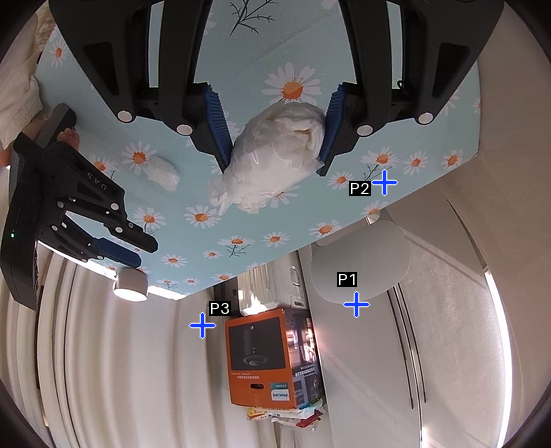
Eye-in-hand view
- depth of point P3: 107.5 cm
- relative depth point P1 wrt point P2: 67.9 cm
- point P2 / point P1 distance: 87.1 cm
